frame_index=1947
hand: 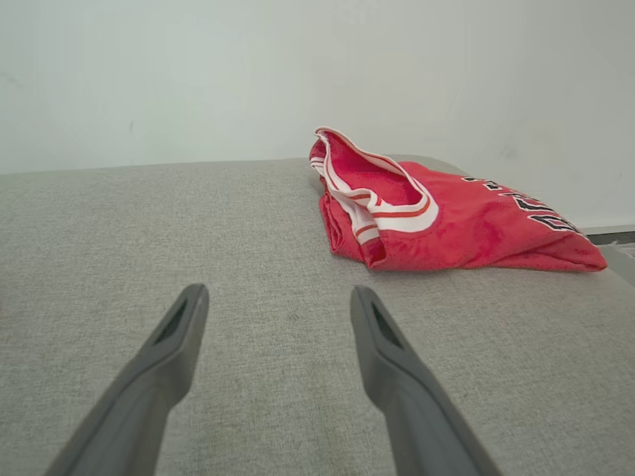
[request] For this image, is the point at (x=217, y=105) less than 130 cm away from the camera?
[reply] yes
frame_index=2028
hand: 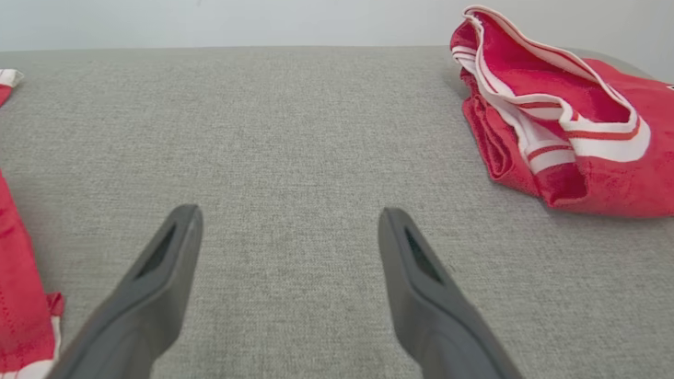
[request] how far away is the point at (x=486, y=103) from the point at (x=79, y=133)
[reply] 24.0 cm
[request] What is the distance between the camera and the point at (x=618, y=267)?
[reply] 21.2 cm
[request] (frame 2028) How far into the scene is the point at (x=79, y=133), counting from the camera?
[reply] 25.0 cm
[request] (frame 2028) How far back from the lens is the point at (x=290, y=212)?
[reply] 21.5 cm
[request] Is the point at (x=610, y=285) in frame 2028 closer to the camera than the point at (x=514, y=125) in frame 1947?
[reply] yes
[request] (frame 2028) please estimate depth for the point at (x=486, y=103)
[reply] 27.7 cm
